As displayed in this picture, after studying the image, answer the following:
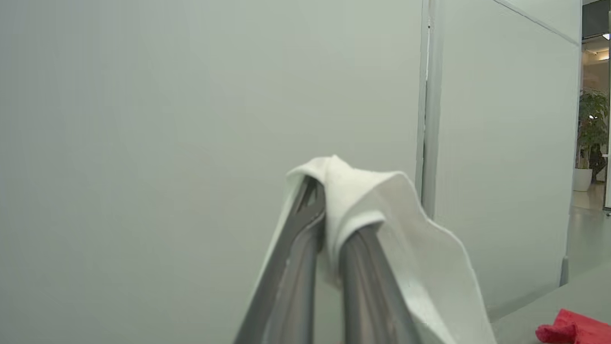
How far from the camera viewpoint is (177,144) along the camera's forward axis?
47.2 cm

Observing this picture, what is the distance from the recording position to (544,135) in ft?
3.29

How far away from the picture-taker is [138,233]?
0.47 meters

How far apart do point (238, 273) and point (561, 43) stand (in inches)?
57.20

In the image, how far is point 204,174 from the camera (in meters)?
0.50

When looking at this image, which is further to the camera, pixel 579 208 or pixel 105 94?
pixel 579 208

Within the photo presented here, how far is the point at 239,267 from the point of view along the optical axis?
1.818 ft

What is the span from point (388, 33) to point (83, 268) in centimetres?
75.9

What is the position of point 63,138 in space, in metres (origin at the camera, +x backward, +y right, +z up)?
(-0.401, -0.353, 0.048)

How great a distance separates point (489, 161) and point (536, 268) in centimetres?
58.7

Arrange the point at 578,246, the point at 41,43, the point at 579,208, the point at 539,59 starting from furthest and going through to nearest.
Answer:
the point at 579,208
the point at 578,246
the point at 539,59
the point at 41,43

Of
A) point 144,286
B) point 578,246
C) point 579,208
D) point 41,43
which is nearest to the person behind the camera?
point 41,43

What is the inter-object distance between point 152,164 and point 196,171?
0.07m

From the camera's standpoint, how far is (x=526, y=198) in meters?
0.98

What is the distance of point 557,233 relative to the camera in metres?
1.12

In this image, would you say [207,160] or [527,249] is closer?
[207,160]

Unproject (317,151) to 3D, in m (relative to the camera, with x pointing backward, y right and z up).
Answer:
(-0.592, 0.028, 0.046)

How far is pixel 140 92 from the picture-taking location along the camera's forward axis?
434 mm

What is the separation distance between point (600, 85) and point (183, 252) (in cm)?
533.8

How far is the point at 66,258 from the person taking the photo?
428mm

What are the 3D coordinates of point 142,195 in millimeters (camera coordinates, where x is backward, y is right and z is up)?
(-462, -268, -39)

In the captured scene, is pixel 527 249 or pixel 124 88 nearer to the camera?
pixel 124 88

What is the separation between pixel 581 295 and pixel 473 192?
0.36 meters
